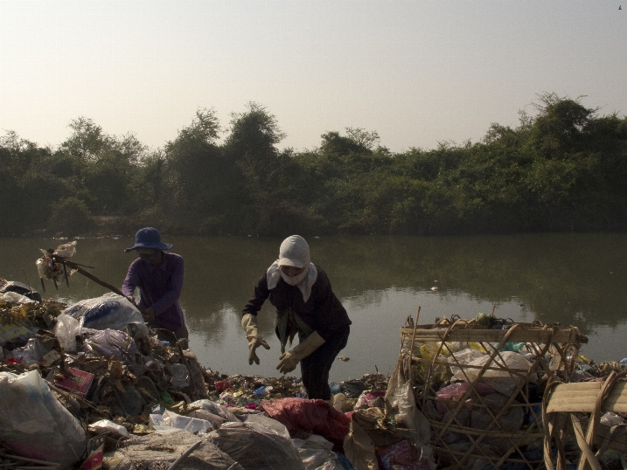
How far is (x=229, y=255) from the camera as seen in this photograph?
14.5 m

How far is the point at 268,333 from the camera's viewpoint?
720 cm

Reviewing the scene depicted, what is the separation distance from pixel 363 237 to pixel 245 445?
1637 cm

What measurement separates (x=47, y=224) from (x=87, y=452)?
66.6 feet

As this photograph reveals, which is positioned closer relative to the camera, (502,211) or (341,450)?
(341,450)

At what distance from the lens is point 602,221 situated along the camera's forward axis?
64.6 ft

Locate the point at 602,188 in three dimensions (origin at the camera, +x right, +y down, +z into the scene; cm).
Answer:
(900, -146, 2011)

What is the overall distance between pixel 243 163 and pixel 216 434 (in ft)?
62.8

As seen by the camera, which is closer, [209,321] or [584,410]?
[584,410]

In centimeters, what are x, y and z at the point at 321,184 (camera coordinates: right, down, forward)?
(27, -177, 2212)

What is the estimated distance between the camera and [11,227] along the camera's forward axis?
21.1m

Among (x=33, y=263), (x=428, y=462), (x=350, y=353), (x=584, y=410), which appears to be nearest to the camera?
(x=584, y=410)

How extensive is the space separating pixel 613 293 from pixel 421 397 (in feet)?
24.6

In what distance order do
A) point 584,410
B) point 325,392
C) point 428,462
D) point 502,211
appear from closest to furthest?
point 584,410 < point 428,462 < point 325,392 < point 502,211

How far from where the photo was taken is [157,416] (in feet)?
9.69

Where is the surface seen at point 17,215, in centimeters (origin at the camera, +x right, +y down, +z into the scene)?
(-1029, -68, 2130)

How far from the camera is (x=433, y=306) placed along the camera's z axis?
28.0 ft

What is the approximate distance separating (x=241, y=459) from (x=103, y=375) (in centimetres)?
105

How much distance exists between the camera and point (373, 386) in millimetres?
4616

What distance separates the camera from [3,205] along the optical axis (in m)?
21.2

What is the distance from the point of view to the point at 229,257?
14.2 m

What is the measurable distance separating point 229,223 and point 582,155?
452 inches

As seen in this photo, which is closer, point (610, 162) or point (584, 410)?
point (584, 410)
